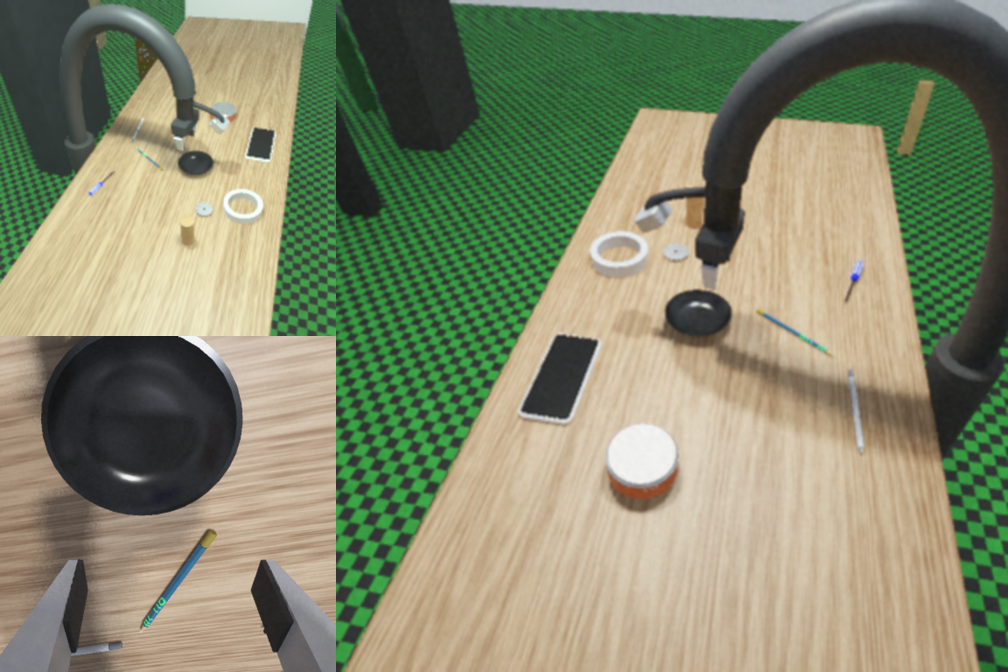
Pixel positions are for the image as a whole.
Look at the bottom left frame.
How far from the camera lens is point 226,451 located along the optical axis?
0.526ft

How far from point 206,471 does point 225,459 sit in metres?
0.014

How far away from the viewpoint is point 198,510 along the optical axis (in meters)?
0.205

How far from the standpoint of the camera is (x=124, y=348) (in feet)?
0.436

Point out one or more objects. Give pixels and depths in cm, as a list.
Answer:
- pencil (180,576): 23.5 cm
- bowl (142,421): 16.1 cm

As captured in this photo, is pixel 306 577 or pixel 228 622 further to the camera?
pixel 228 622

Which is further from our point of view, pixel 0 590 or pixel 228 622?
pixel 228 622

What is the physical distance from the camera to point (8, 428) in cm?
16.0

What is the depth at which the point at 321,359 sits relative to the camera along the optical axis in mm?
154

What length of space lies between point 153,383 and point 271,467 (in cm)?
9.2

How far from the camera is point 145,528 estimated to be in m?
0.211

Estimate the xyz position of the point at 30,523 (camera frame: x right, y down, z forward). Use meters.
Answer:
(-0.098, 0.014, 0.201)

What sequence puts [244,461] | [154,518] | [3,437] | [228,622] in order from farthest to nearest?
[228,622] > [154,518] > [244,461] > [3,437]

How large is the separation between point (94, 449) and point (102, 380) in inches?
1.52

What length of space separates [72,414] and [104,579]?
5.63 inches

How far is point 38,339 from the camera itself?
137mm

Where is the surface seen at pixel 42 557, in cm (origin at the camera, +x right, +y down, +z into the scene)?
(-9.8, 4.2, 22.1)

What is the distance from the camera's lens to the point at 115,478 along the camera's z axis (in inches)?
6.95
